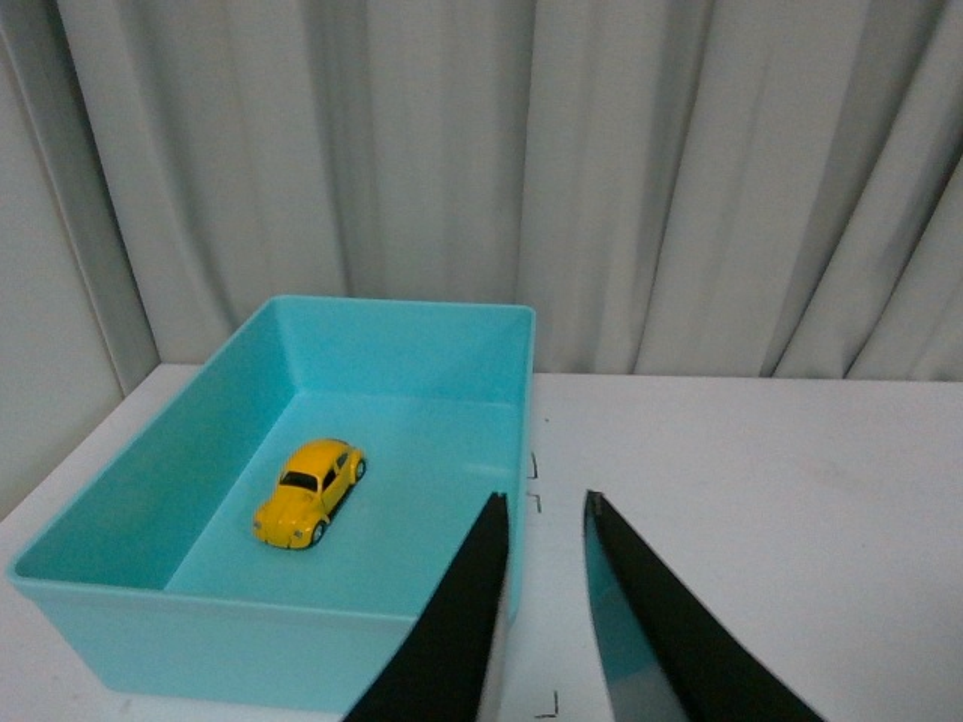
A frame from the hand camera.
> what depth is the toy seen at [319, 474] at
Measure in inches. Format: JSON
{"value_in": 16.6}
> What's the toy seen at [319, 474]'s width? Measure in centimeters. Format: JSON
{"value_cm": 4.6}
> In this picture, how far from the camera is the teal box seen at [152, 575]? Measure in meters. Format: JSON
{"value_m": 0.371}
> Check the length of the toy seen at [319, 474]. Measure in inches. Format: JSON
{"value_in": 3.4}
